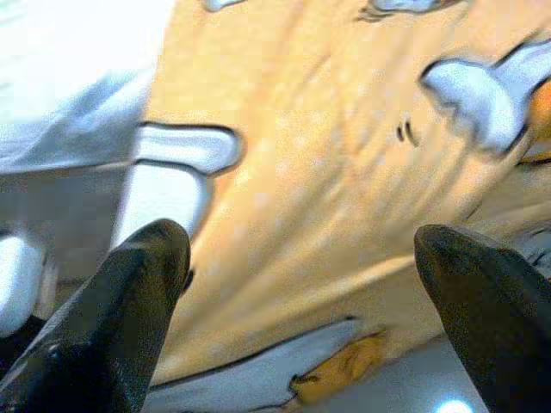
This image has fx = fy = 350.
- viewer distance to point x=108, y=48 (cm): 38.2
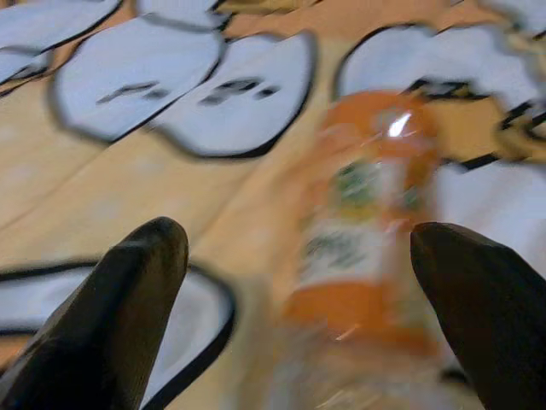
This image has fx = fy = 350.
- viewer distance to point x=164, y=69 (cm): 23.0
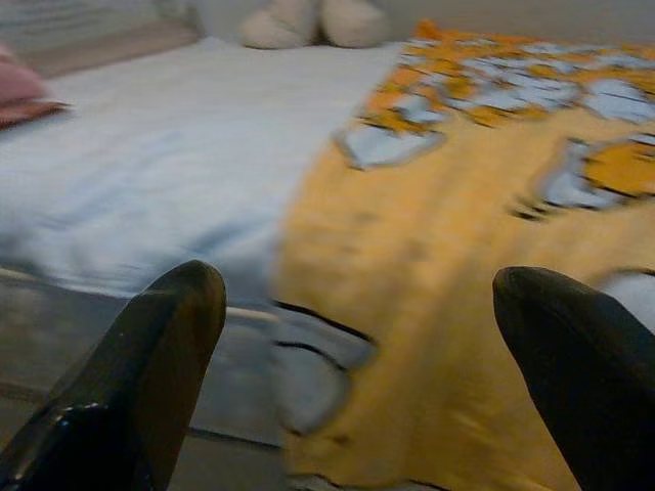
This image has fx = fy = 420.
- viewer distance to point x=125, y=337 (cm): 6.6
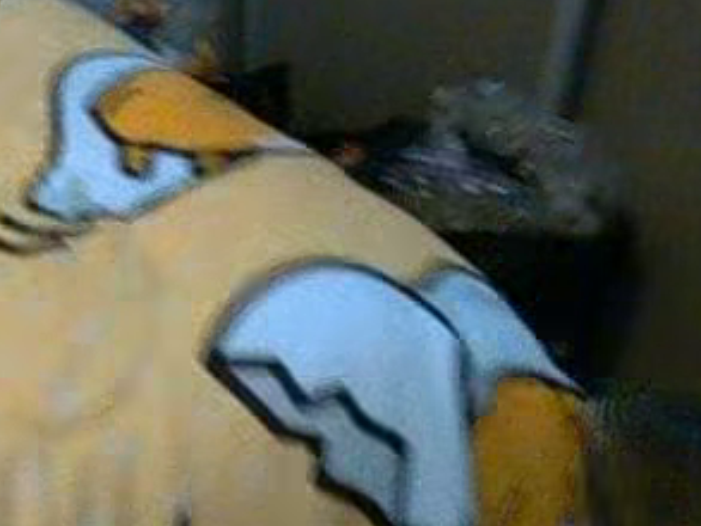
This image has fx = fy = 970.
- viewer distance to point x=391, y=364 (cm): 30.5
